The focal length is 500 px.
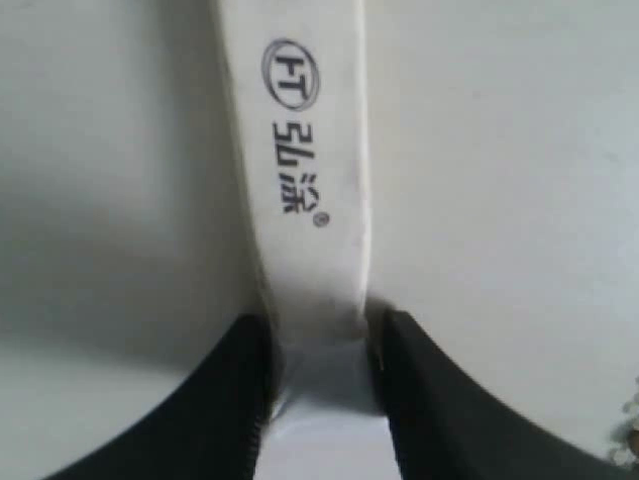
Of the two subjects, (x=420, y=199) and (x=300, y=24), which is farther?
(x=420, y=199)

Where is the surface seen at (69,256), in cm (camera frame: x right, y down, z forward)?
(-5.4, 0.3, 10.9)

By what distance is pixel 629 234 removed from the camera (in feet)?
0.377

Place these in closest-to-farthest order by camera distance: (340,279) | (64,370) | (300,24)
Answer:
1. (300,24)
2. (340,279)
3. (64,370)

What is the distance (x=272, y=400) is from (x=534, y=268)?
0.071 m

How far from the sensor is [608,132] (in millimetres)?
104

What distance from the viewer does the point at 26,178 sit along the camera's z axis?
101 millimetres

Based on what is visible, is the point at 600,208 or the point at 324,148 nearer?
the point at 324,148

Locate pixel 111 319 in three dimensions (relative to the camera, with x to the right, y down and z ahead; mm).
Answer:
(-48, 18, 116)

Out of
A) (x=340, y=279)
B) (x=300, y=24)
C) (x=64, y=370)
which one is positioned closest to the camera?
(x=300, y=24)

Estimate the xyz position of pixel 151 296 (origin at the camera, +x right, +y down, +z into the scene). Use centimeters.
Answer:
(-3.8, 1.3, 11.4)

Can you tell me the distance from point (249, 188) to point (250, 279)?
1.14 inches

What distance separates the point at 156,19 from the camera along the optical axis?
0.090 meters

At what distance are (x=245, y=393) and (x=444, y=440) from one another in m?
0.034

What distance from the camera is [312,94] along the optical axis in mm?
86

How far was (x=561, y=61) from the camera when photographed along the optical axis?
0.320 ft

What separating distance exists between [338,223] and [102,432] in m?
0.086

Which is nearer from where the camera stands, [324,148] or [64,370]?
[324,148]

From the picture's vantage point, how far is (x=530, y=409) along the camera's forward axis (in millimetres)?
136

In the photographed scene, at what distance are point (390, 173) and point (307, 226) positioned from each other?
2.3 centimetres

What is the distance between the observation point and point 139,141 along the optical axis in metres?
0.099

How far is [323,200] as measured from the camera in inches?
3.71

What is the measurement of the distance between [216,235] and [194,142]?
21 millimetres
